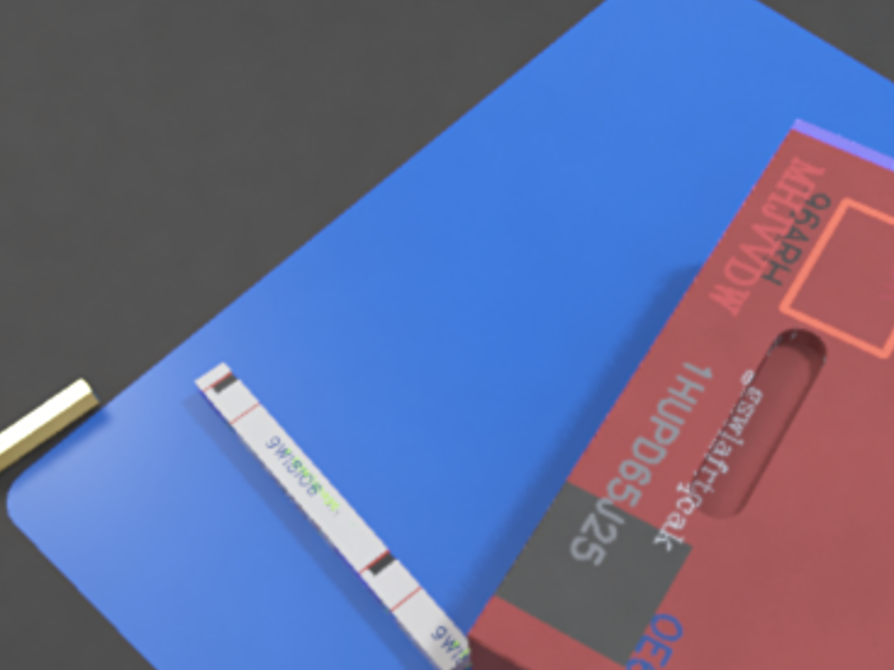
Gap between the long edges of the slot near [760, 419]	12 mm
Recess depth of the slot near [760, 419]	5 mm
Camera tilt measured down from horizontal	57 degrees
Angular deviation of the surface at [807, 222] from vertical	90 degrees
